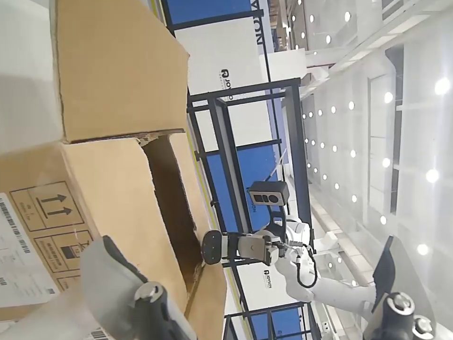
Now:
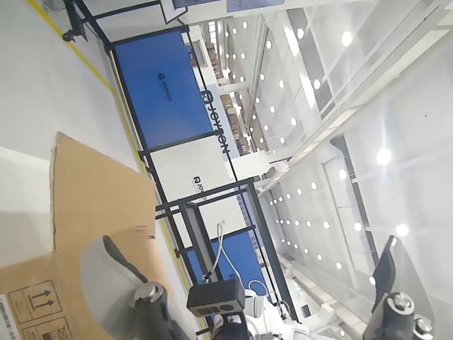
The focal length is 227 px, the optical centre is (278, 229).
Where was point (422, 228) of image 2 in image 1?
[452, 178]
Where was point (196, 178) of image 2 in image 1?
[224, 71]
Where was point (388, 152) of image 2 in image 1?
[447, 82]
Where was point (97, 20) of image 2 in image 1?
out of view
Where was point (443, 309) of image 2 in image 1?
[443, 261]
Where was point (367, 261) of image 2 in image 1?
[384, 200]
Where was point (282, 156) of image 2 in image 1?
[323, 60]
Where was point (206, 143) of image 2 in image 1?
[241, 25]
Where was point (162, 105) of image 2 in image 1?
out of view
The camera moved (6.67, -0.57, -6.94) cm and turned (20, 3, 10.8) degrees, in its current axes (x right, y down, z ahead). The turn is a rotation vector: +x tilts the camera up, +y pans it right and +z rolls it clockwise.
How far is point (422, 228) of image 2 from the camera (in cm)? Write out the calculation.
Match in image 1: (452, 178)
Lens distortion: too large to triangulate
Depth ≈ 475.9 cm
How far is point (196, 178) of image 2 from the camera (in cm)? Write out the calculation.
Match in image 1: (224, 71)
Lens distortion: too large to triangulate
Depth ≈ 309.2 cm
